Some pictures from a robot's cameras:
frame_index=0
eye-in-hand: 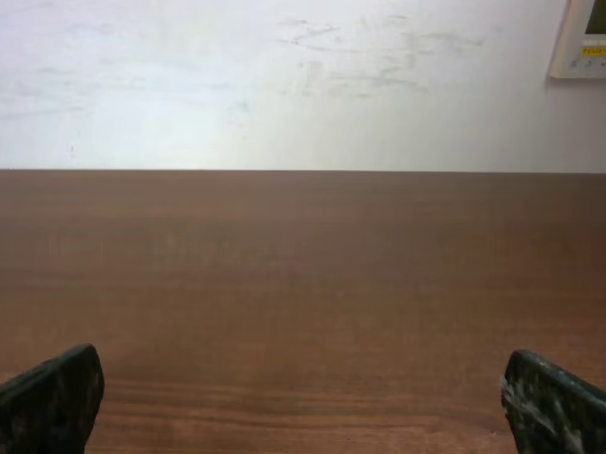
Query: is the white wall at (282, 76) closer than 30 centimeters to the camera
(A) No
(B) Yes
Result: A
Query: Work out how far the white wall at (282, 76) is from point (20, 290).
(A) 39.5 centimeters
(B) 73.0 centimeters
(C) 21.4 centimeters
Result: A
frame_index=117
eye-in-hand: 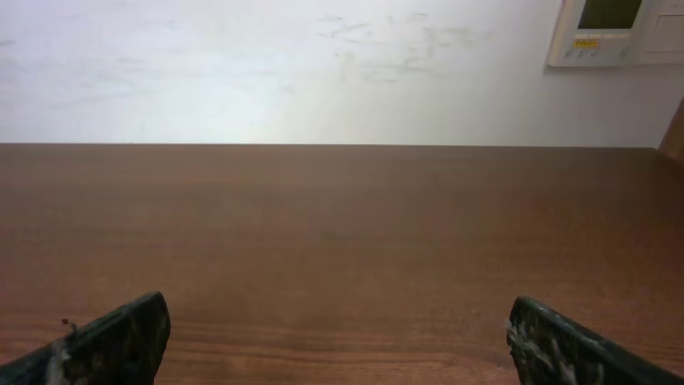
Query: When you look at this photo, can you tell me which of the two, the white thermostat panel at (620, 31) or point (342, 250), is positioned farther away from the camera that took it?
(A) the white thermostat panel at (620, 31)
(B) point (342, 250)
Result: A
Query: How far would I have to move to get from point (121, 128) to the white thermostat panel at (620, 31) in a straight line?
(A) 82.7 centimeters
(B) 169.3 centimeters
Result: A
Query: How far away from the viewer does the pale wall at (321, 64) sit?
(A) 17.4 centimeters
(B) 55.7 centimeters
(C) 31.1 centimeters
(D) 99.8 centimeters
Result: B
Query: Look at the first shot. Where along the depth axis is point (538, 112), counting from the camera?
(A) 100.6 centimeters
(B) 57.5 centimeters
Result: B
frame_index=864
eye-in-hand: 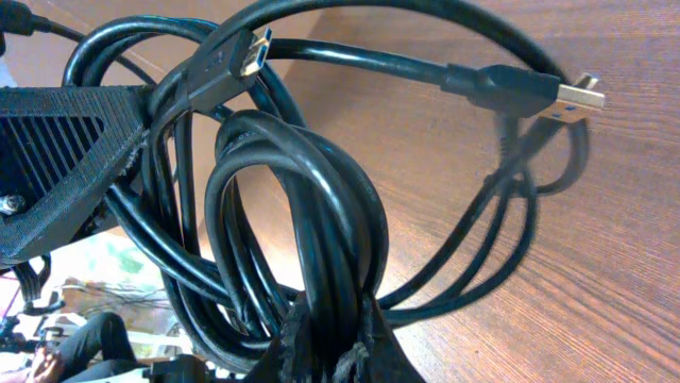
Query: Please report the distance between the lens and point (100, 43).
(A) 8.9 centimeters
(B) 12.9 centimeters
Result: B
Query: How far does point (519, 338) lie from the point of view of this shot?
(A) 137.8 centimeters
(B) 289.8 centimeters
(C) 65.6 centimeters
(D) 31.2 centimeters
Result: D
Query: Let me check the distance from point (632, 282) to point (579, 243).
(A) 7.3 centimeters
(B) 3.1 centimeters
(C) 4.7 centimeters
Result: C
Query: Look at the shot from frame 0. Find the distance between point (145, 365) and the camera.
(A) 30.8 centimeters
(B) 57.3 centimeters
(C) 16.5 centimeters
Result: A
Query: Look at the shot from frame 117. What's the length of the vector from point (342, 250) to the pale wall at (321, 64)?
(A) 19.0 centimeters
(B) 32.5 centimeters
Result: B
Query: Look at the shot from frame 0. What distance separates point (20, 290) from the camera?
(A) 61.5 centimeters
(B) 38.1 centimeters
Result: B
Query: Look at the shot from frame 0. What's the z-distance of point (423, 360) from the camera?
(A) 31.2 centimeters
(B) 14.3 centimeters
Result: A
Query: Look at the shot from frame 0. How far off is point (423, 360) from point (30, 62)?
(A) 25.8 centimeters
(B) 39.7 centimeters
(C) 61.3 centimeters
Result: C
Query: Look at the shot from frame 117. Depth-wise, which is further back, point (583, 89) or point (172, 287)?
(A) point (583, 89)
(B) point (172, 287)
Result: A
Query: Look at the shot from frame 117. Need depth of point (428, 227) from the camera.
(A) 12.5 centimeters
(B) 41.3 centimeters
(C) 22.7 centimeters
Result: B
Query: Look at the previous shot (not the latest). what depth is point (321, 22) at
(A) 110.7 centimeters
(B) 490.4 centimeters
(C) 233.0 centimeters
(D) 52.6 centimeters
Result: D
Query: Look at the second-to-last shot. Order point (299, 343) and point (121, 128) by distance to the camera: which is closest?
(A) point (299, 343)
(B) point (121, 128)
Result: A
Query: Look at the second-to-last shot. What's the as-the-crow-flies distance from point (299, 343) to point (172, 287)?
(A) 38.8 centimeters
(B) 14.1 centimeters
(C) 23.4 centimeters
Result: B
